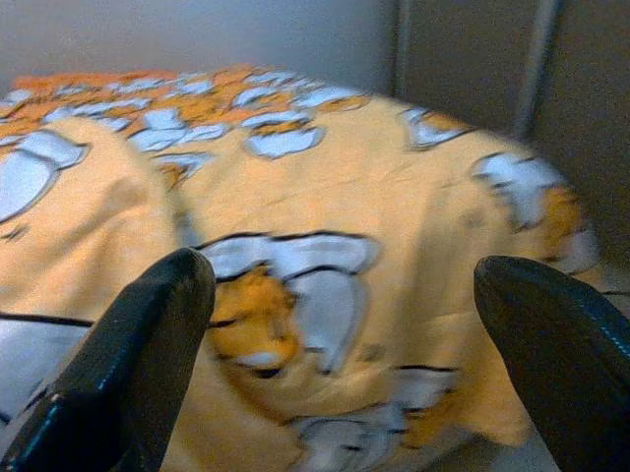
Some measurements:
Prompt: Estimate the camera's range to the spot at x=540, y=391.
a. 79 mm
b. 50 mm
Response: a

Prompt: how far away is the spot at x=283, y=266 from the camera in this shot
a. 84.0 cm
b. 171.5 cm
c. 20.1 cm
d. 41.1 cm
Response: d

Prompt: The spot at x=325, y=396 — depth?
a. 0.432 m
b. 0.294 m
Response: a

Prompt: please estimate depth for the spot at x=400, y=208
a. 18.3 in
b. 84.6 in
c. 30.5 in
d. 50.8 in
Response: a

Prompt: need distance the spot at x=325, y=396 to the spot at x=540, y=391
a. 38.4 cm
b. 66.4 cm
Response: a

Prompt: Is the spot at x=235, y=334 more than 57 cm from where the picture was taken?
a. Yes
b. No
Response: b

